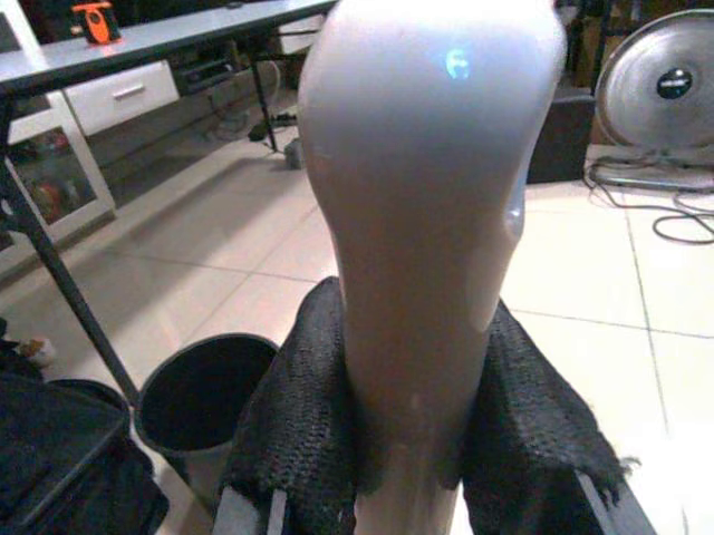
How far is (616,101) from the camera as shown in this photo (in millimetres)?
1427

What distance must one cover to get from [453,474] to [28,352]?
130.8cm

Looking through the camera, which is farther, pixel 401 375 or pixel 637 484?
pixel 637 484

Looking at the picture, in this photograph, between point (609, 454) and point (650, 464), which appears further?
point (650, 464)

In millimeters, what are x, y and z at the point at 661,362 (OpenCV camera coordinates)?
(589, 183, 886)

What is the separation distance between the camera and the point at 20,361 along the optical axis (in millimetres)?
1026

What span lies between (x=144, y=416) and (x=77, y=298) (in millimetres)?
306

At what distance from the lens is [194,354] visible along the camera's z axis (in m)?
0.755

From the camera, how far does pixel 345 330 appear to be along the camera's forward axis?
0.206 feet

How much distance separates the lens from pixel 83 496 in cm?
60.8

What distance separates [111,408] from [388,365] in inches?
30.84

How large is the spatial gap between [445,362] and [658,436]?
35.66 inches

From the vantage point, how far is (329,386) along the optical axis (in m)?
0.063

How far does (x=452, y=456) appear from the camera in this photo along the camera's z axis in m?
0.070

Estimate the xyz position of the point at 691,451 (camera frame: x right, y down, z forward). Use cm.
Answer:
(53.8, 29.7, 73.9)

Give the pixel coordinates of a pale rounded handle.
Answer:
[431,168]

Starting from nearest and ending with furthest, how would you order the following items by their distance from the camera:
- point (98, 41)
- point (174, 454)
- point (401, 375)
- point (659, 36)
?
1. point (401, 375)
2. point (174, 454)
3. point (98, 41)
4. point (659, 36)

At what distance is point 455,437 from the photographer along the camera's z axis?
68 millimetres
